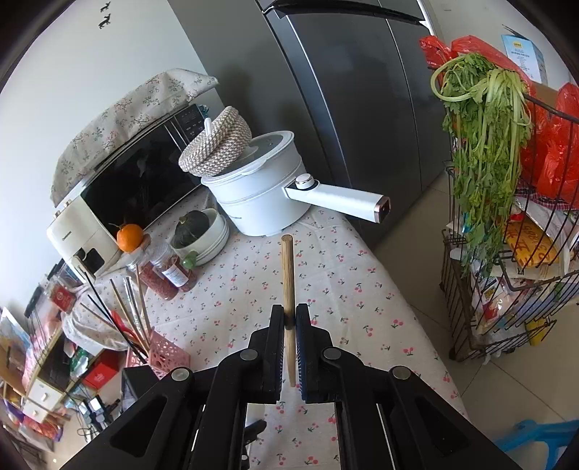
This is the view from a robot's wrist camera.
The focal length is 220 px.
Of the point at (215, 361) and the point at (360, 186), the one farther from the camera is the point at (360, 186).
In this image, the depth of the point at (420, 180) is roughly 76 cm.
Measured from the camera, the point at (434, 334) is 49 cm away.
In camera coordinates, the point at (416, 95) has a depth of 55 cm.
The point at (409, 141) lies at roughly 62 cm from the camera.
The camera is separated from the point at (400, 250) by 71 cm.
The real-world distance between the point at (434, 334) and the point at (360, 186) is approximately 46 cm.
